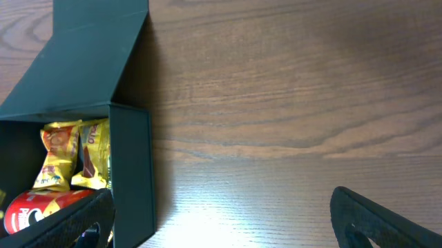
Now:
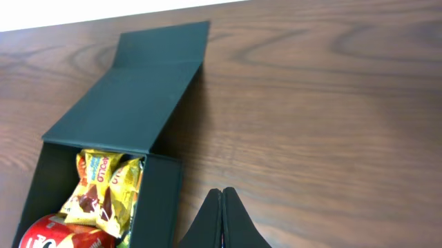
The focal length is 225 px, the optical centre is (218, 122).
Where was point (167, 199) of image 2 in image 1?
[139, 145]
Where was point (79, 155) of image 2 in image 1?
[42, 130]
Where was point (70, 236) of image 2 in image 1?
[53, 200]
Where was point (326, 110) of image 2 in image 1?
[265, 33]
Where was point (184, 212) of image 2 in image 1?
[159, 156]
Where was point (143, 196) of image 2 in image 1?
[113, 142]
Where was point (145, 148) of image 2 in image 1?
[106, 99]
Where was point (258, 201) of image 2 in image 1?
[222, 127]
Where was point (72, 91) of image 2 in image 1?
[14, 73]
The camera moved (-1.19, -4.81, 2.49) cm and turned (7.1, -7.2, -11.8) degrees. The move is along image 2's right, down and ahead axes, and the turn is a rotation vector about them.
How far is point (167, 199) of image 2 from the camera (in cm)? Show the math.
In image 1: (139, 145)
Lens distortion: small
With the camera's turn undone = (139, 145) rotated by (-7.1, 7.2, 11.8) degrees = (163, 159)
Parallax in y = 159 - 199 = -40 px
Pixels from centre = 159 - 122 = 37 px
Depth = (focal length * move down - pixels from centre * move ahead) / parallax = (225 * (-4.81) - 37 * 2.49) / (-40) = (-1082.25 - 92.13) / (-40) = -1174.38 / (-40) = 29.4 cm
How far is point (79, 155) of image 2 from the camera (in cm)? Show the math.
In image 1: (42, 130)
Lens distortion: small
With the camera's turn undone = (42, 130) rotated by (-7.1, 7.2, 11.8) degrees = (82, 125)
Parallax in y = 125 - 155 = -30 px
Pixels from centre = 125 - 122 = 3 px
Depth = (focal length * move down - pixels from centre * move ahead) / parallax = (225 * (-4.81) - 3 * 2.49) / (-30) = (-1082.25 - 7.47) / (-30) = -1089.72 / (-30) = 36.3 cm
